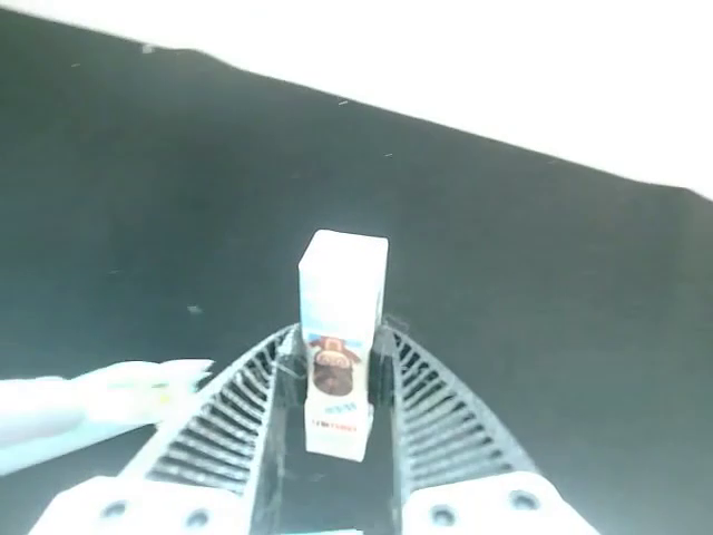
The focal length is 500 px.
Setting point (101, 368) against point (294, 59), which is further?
point (294, 59)

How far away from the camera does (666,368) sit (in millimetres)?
326

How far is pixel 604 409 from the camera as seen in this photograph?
1.029 feet

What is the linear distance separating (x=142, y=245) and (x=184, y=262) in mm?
32

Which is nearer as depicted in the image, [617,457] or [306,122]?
[617,457]

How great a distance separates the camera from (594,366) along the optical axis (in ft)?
1.06

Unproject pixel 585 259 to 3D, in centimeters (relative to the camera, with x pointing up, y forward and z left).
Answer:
(0.6, 35.7, -15.3)

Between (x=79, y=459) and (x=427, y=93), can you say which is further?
(x=427, y=93)

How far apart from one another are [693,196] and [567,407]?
0.664ft

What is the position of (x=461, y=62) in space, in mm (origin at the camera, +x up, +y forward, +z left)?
(153, 377, -69)

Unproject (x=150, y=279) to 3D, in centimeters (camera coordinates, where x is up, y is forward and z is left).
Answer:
(-0.7, 33.5, 14.5)

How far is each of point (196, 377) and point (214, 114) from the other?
0.20m

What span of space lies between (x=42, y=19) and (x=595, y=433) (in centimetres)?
53.9

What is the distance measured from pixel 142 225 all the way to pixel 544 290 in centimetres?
28.0

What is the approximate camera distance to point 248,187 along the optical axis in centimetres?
36.3

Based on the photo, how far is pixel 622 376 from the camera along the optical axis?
1.059ft

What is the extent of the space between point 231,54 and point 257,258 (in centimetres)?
18.3

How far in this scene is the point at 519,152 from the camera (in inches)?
15.36

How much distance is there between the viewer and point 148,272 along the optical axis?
0.34 meters

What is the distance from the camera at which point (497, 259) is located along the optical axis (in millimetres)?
351

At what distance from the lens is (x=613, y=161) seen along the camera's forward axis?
39.0cm
